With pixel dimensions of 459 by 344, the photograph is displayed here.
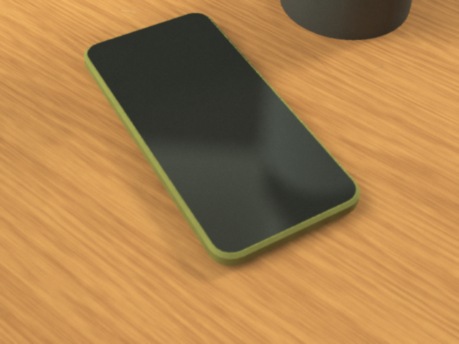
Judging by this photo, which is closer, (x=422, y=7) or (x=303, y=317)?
(x=303, y=317)

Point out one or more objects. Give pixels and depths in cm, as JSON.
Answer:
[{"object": "phone", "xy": [220, 137], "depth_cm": 32.8}]

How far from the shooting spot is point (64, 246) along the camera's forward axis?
297 millimetres

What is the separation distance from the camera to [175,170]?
1.032ft

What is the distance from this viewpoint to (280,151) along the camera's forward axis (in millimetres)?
323

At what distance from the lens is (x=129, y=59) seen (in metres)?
0.36

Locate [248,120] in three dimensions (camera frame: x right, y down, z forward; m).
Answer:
(0.009, -0.024, 0.335)

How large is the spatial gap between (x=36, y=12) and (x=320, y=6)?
0.524 ft

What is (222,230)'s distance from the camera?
293mm

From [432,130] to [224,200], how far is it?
0.372 feet

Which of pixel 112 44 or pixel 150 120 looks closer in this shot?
pixel 150 120

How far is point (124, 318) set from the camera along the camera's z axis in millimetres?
275

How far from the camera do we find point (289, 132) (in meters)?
0.33

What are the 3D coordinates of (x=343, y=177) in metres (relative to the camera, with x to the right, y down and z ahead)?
(0.051, 0.002, 0.313)

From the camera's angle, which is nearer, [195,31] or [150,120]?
[150,120]

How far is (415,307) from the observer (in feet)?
0.92

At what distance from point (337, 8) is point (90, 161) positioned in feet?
0.51

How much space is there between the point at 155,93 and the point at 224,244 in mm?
96
